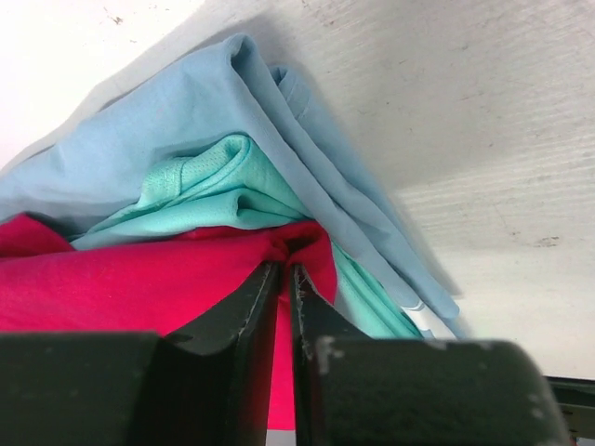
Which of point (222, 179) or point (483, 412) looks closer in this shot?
point (483, 412)

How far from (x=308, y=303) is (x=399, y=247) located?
0.068m

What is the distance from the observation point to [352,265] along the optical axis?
0.161 m

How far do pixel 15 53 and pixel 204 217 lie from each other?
0.339ft

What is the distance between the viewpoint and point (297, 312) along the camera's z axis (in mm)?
92

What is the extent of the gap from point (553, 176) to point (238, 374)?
4.59 inches

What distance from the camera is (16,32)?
137 mm

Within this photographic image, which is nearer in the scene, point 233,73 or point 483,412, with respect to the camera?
point 483,412

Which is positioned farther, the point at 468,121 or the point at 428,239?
the point at 428,239

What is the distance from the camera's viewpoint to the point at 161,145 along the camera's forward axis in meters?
0.132

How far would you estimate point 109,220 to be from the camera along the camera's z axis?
0.589 feet

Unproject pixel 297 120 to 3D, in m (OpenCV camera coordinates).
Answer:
(0.000, -0.035, 0.120)

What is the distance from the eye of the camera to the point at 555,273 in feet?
0.505

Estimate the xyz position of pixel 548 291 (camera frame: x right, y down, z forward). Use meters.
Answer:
(0.115, 0.029, 0.164)

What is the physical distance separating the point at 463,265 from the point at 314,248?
2.95 inches

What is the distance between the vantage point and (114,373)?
0.032 m

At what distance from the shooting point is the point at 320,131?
0.123 metres
